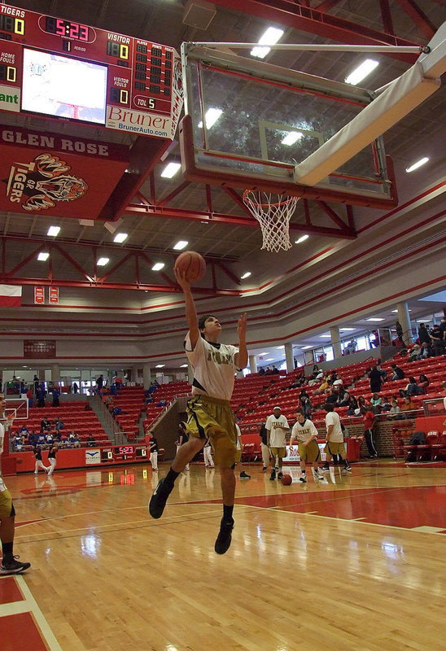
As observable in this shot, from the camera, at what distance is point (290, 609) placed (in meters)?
3.03

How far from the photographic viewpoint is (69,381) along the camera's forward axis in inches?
1320

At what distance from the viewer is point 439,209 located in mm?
17922

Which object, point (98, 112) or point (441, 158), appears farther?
point (441, 158)

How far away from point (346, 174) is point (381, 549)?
5242 millimetres

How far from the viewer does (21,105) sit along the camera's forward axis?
8.02 meters

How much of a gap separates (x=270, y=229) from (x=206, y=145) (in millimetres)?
4177

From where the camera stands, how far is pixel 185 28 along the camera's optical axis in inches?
475

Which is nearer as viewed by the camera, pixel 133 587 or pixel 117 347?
pixel 133 587

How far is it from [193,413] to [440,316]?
26.2m

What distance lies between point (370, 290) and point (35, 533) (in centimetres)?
1842

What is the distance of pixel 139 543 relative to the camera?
5555mm

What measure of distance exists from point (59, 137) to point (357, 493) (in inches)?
332

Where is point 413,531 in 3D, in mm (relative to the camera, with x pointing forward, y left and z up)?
(4902, -1822, -1978)

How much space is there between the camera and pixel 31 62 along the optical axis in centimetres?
805

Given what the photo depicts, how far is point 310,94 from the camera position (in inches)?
293

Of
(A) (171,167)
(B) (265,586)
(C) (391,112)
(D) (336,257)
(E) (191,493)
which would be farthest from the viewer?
(D) (336,257)

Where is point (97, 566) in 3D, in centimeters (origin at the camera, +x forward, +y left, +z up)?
(455, 112, -215)

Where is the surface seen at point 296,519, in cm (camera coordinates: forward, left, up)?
(626, -90, -238)

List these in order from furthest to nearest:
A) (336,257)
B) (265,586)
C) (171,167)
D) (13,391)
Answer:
(13,391) → (336,257) → (171,167) → (265,586)

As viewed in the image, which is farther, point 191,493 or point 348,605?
point 191,493

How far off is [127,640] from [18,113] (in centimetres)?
784

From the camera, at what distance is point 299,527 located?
5.69 metres
